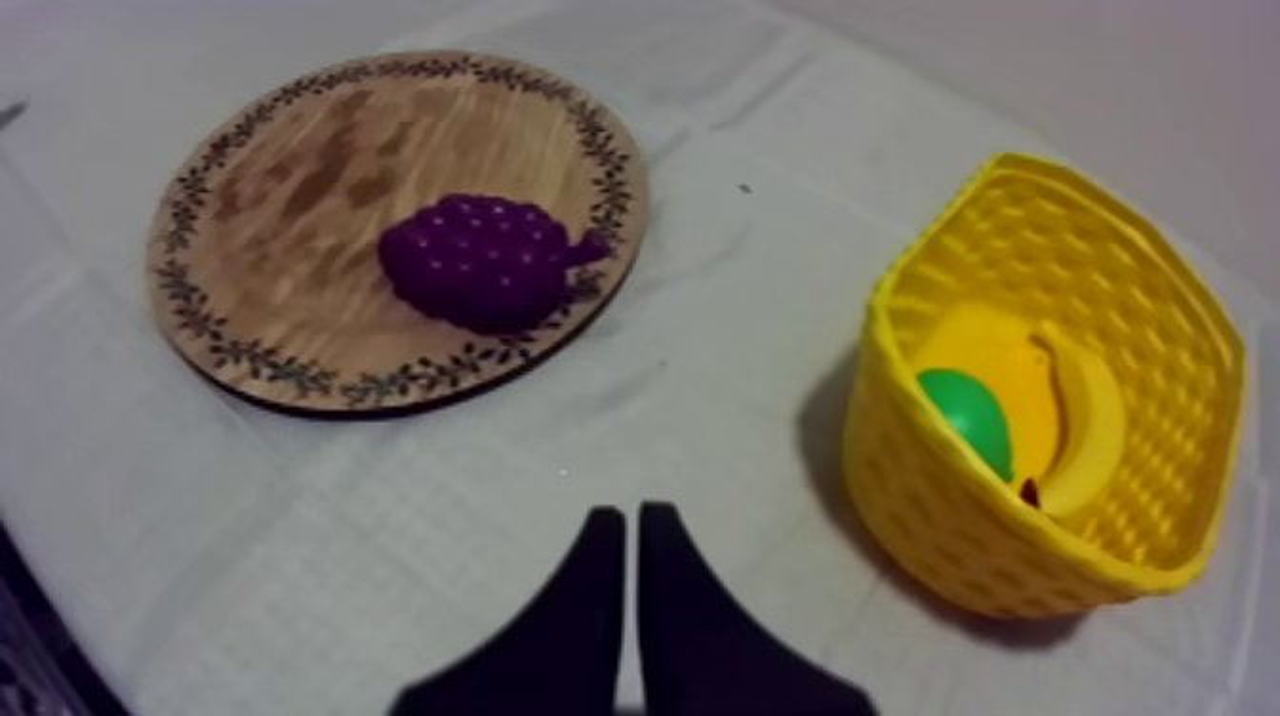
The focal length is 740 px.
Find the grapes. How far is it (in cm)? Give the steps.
Pixel: (479, 259)
Endpoints: (466, 328), (511, 199)
Span in pixels = sqrt((511 - 466)^2 + (328 - 199)^2) = 137 px
Physical span ≈ 6.4 cm
Depth = focal length * physical span / span in pixels = 740 * 6.4 / 137 = 34.6 cm
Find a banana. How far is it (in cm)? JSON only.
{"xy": [1090, 410], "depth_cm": 34.7}
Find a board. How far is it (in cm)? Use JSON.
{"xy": [286, 189], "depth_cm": 39.7}
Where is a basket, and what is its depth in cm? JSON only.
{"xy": [932, 507], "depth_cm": 25.9}
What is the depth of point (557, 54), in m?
0.503
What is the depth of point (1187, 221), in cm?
50.1
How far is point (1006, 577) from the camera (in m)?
0.254
